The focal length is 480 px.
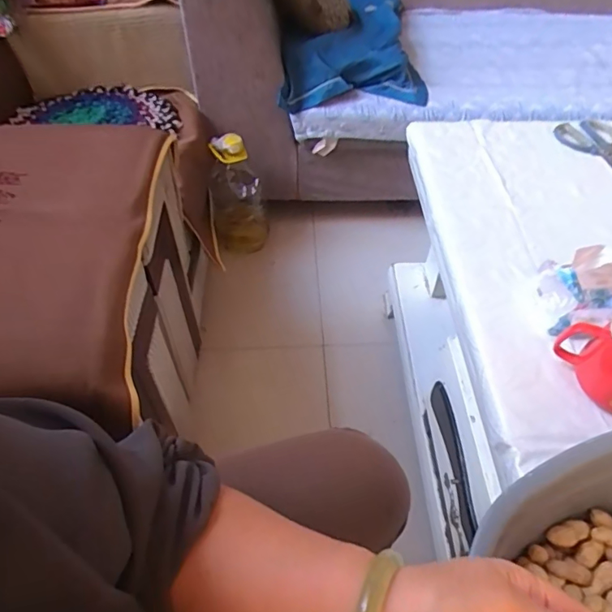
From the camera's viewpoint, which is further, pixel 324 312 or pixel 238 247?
pixel 238 247

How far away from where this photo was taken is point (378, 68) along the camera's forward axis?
1.229m

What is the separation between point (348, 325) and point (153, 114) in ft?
2.351

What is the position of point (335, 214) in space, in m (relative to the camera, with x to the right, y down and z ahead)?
(0.092, -0.282, 1.486)

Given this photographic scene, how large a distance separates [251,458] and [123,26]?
110.8 centimetres

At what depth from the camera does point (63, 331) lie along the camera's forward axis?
528mm

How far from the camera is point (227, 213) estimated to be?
4.641ft

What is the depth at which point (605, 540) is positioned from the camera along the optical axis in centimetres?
40.1

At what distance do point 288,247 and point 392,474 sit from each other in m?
1.036

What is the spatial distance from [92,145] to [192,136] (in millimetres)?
462

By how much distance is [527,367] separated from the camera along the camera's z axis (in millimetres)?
575

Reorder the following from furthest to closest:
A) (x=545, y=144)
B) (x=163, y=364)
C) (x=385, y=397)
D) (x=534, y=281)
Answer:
(x=385, y=397) → (x=545, y=144) → (x=163, y=364) → (x=534, y=281)

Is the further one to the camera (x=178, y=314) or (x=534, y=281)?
(x=178, y=314)

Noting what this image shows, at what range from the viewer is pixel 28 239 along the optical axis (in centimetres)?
60.5

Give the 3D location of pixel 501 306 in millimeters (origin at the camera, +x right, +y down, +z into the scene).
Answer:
(260, 1, 640)

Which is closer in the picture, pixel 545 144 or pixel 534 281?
pixel 534 281

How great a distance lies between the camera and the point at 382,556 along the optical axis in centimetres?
28.2

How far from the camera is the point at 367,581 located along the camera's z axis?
26.9cm

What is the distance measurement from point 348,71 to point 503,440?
1.015 metres

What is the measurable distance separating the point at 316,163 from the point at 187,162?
37.5 cm

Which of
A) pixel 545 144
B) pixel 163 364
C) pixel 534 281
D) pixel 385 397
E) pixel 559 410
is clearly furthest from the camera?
pixel 385 397

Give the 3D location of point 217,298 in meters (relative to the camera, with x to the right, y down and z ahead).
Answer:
(-0.256, -0.022, 1.394)

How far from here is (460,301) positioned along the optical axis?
2.170 ft
